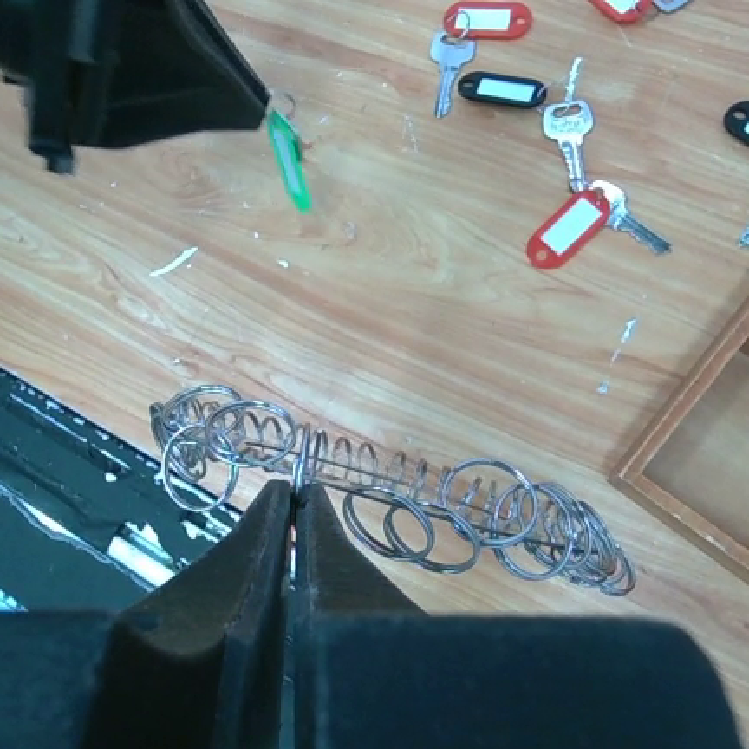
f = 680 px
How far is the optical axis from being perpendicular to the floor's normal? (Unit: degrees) 75°
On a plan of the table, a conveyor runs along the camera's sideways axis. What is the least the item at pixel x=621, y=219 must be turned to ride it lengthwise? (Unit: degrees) 54°
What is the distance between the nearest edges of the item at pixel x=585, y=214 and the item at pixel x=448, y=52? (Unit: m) 0.087 m
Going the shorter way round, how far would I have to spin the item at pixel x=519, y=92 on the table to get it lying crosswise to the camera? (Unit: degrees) 19°
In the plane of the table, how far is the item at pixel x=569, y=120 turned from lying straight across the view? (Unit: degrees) 84°
